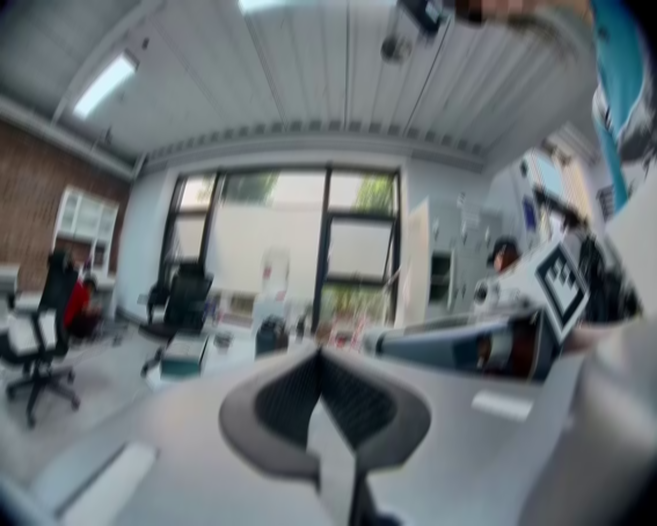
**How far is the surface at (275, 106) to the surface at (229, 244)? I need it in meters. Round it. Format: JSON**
{"answer_m": 1.8}

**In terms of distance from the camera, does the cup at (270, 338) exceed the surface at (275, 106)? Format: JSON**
{"answer": false}

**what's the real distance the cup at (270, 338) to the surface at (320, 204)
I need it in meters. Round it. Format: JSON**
{"answer_m": 1.9}

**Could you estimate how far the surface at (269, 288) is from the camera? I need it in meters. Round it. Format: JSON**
{"answer_m": 1.5}

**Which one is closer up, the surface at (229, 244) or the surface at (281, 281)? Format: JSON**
{"answer": "surface at (281, 281)"}

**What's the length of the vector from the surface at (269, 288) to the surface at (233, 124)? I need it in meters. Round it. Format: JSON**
{"answer_m": 2.1}

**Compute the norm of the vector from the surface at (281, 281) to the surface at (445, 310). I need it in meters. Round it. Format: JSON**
{"answer_m": 1.4}

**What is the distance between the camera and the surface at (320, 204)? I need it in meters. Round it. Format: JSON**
{"answer_m": 2.2}

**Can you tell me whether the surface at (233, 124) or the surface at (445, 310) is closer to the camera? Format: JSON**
{"answer": "surface at (445, 310)"}

